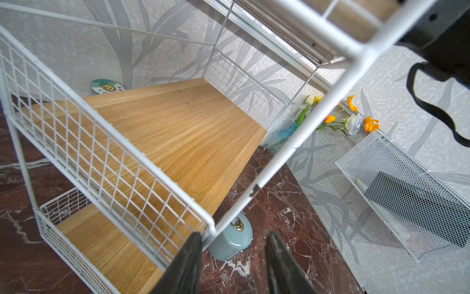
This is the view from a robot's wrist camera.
Check the distance from my fingertips to the lid seen at (237, 234). Measure in centimetres.
approximately 28.5 cm
